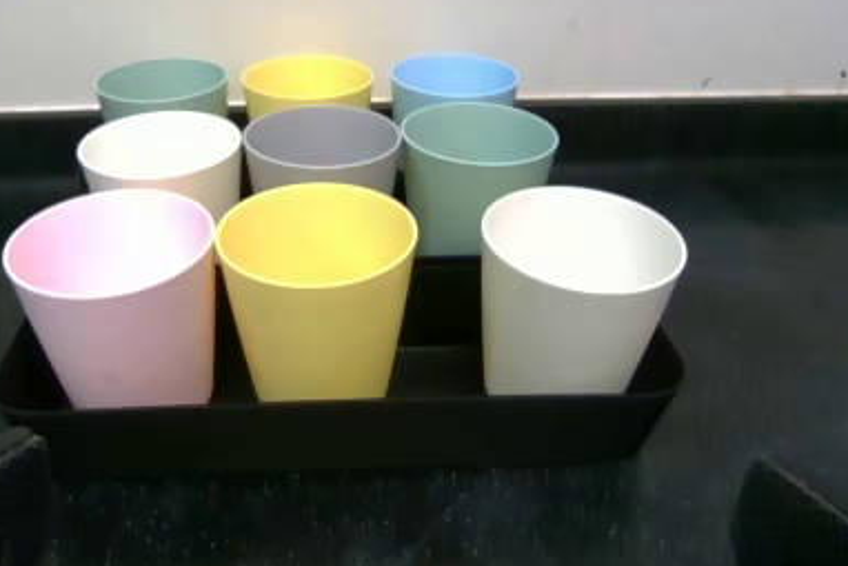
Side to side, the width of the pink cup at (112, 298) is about 6.7 centimetres.
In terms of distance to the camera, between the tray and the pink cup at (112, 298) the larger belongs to the tray.
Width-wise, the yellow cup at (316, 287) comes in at 6.5 centimetres.
